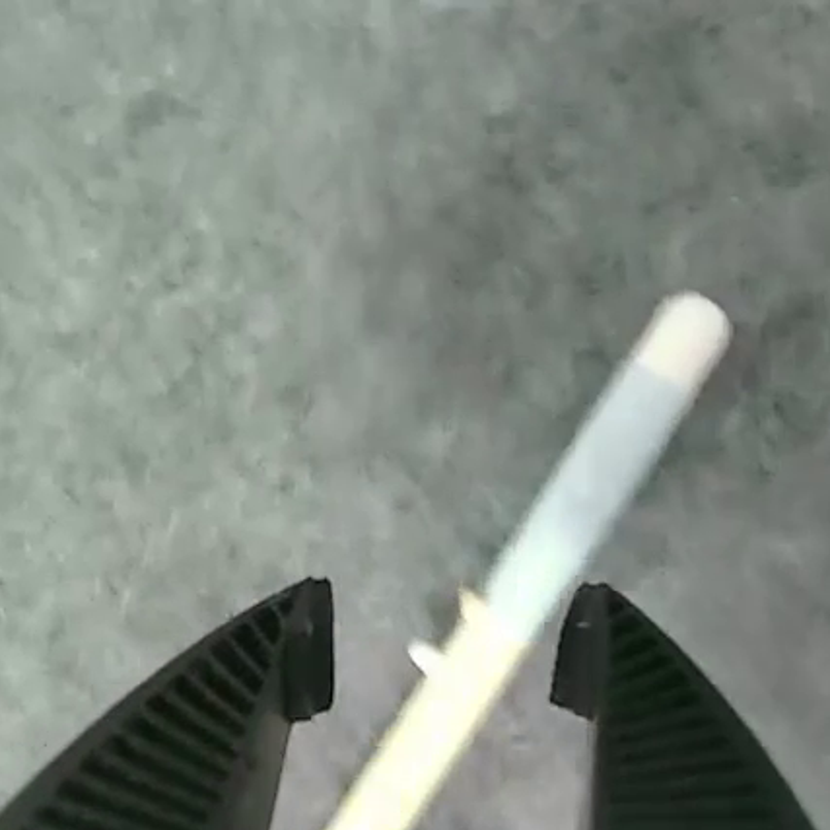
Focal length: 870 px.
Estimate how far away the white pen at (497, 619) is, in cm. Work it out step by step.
True span ≈ 1.4 cm
Edges: (465, 598), (531, 642)
Span in the image = √((531 - 465)² + (642 - 598)²) = 79 px
Depth = focal length × true span / span in the image = 870 × 1.4 / 79 = 15.4 cm
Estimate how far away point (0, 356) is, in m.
0.186
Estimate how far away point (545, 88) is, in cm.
15.5
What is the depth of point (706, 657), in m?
0.153
